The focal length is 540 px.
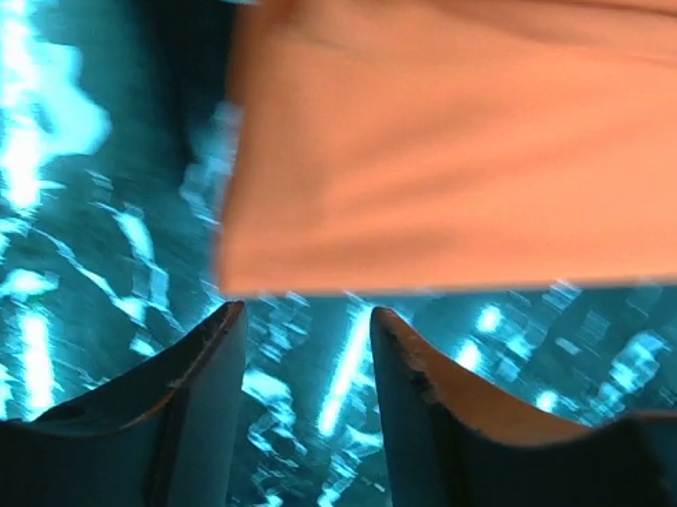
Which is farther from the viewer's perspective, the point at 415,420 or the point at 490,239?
the point at 490,239

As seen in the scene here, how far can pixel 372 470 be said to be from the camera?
298mm

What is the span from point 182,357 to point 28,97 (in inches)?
3.33

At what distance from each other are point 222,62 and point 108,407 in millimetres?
100

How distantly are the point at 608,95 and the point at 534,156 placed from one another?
1.15 inches

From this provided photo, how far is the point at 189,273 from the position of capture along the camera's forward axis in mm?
181

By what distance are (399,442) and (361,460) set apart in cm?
18.9

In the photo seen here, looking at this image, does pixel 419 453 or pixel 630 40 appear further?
pixel 630 40

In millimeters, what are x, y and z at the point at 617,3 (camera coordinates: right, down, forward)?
(82, -73, 159)

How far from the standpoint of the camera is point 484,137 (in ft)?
0.565

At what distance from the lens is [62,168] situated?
0.147m

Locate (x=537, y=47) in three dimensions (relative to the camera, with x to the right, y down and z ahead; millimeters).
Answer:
(57, -59, 156)

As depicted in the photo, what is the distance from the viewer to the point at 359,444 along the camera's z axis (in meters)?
0.278

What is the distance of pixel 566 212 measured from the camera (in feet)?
0.677

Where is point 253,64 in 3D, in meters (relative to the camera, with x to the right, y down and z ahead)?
(-0.022, -0.049, 0.138)

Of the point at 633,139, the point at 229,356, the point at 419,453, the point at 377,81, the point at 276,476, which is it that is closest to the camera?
the point at 419,453

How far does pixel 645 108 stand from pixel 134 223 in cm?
17.3

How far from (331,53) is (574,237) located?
0.131m

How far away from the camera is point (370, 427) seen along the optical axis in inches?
10.65

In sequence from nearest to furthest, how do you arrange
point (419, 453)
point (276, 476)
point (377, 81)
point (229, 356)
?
point (419, 453) < point (229, 356) < point (377, 81) < point (276, 476)

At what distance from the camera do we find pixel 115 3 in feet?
0.412

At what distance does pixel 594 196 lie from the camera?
0.672 ft

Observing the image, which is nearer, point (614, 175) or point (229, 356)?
point (229, 356)
